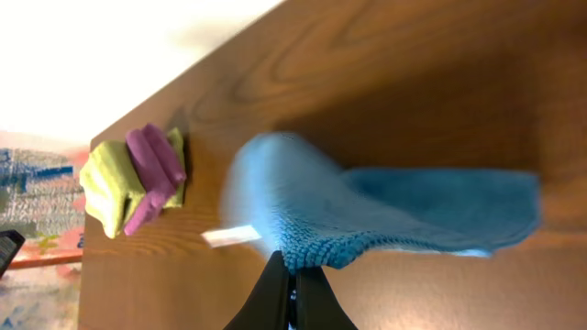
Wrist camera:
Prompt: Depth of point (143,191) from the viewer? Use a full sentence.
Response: Point (143,191) sits 19.0 inches from the camera.

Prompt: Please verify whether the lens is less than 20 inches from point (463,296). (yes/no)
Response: yes

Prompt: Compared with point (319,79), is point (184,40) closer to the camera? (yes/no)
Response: no

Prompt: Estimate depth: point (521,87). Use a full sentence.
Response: The distance from the camera to point (521,87) is 9.2 inches.

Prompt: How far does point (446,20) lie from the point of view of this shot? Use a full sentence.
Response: Point (446,20) has a depth from the camera of 10.8 inches.

